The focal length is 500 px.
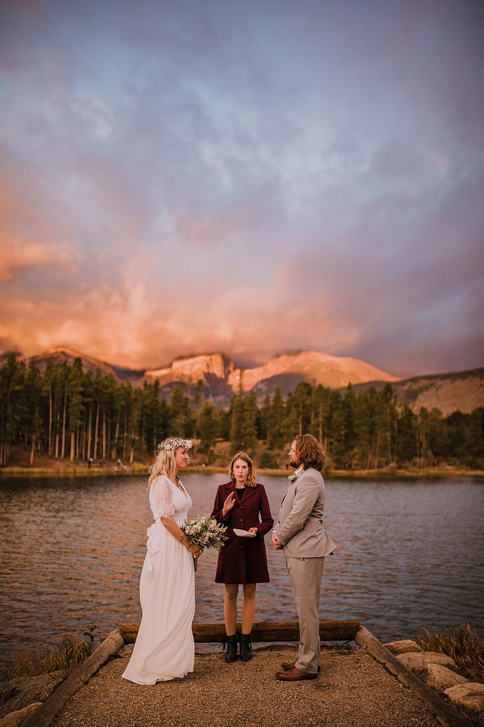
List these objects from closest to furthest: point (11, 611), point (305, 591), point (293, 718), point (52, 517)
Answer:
1. point (293, 718)
2. point (305, 591)
3. point (11, 611)
4. point (52, 517)

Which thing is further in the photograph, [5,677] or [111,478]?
[111,478]

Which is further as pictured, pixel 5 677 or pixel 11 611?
pixel 11 611

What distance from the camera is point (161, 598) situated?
21.0 ft

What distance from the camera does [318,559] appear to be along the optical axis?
632 centimetres

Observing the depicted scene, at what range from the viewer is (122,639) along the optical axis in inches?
298

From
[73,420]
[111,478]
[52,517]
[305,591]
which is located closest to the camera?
[305,591]

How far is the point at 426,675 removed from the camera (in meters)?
7.17

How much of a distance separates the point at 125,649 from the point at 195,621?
5217mm

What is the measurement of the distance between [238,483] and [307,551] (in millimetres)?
1413

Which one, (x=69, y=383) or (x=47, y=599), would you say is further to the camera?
(x=69, y=383)

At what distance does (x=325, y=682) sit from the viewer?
6227 millimetres

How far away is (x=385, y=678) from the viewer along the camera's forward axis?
6305 millimetres

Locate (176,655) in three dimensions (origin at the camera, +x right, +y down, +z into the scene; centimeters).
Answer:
(-84, 372, 634)

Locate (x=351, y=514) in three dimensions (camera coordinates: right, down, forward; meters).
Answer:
(7.33, 10.08, 33.28)

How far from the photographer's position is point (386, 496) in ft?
156

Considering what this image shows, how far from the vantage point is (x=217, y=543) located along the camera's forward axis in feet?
21.6

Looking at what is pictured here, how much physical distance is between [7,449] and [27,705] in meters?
66.6

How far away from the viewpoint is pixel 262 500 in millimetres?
7137

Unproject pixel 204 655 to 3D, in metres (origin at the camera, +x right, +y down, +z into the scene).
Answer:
(-0.56, 4.31, 7.35)

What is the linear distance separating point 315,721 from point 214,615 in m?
8.19

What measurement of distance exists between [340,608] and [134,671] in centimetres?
876

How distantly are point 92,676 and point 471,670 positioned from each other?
6.06 m
